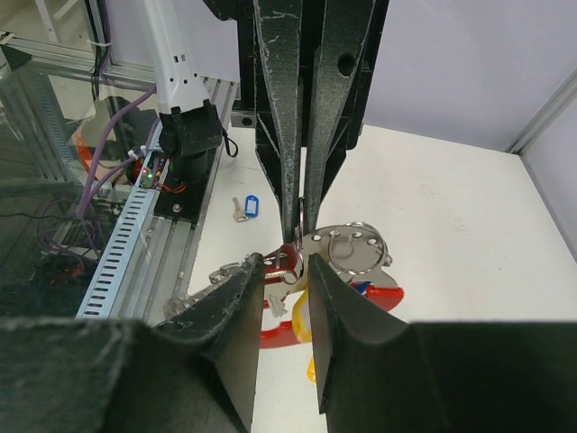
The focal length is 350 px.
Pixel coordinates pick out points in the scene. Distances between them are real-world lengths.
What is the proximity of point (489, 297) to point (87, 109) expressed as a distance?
0.91 m

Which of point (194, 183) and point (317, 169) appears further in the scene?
point (194, 183)

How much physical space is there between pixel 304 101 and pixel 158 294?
0.40 meters

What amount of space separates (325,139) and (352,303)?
0.282 ft

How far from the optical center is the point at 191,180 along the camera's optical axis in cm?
59.1

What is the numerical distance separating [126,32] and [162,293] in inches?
22.83

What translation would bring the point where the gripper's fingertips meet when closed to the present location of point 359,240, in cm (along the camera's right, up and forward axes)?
(3.2, 0.8, 0.8)

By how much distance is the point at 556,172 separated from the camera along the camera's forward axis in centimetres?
77.7

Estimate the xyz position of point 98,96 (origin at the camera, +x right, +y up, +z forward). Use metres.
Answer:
(-0.421, 0.269, 0.765)

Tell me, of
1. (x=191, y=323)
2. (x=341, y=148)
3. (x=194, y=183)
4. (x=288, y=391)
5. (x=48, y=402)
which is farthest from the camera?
(x=194, y=183)

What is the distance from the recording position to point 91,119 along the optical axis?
0.76m

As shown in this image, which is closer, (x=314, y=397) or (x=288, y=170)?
(x=288, y=170)

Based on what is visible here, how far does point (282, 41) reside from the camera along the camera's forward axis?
15.1cm

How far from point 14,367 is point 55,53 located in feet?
3.09

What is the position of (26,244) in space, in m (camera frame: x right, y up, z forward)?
(-0.394, -0.039, 0.520)

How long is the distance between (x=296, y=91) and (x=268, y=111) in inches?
1.42

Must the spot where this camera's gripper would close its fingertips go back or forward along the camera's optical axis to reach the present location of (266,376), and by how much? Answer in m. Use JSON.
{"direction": "forward", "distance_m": 0.290}

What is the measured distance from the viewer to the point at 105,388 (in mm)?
30

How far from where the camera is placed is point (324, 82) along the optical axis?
0.505 feet

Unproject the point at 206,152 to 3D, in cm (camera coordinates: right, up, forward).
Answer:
(-13.6, 10.7, 56.7)

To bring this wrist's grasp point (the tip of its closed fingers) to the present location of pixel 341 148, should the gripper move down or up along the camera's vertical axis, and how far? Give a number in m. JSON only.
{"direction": "up", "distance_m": 0.059}

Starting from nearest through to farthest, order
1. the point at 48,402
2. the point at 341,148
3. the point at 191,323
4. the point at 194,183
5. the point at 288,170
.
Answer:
1. the point at 48,402
2. the point at 191,323
3. the point at 288,170
4. the point at 341,148
5. the point at 194,183

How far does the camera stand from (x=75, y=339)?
3.3 cm

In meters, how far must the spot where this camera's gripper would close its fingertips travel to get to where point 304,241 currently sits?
0.01

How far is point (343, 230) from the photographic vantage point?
6.16 inches

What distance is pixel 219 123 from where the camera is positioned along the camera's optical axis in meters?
0.53

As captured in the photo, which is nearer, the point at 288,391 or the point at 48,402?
the point at 48,402
